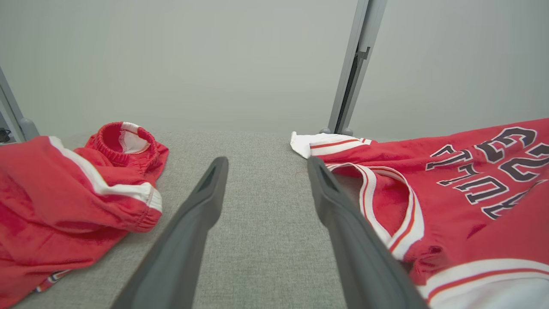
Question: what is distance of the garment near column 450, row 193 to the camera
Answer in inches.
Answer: The garment near column 450, row 193 sits about 9.4 inches away.

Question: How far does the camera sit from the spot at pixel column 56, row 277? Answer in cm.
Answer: Somewhere near 14.2 centimetres.

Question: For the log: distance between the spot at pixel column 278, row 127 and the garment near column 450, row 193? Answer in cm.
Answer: I get 51.3 centimetres.

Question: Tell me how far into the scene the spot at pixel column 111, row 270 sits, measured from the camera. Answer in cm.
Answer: Roughly 15.5 centimetres from the viewpoint.

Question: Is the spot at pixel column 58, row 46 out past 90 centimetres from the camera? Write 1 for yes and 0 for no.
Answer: 0

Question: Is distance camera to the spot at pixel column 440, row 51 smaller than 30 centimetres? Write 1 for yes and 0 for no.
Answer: 0

